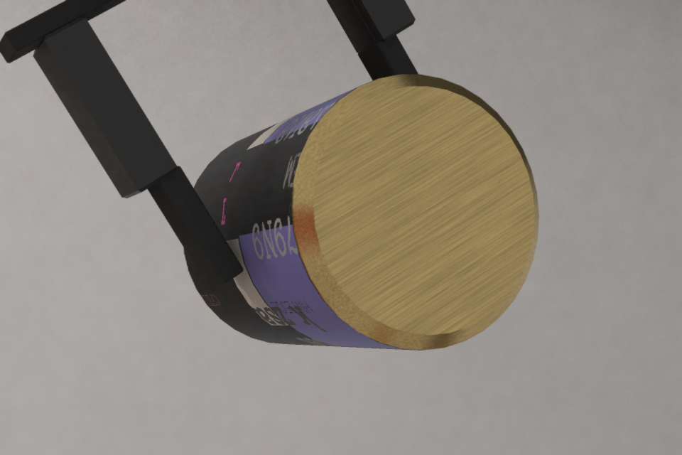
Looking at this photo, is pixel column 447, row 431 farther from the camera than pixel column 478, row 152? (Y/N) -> Y
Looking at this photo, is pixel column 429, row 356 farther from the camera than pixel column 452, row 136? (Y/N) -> Y
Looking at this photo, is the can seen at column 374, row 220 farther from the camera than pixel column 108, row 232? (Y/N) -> N
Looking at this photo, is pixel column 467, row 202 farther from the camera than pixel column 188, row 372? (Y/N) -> N
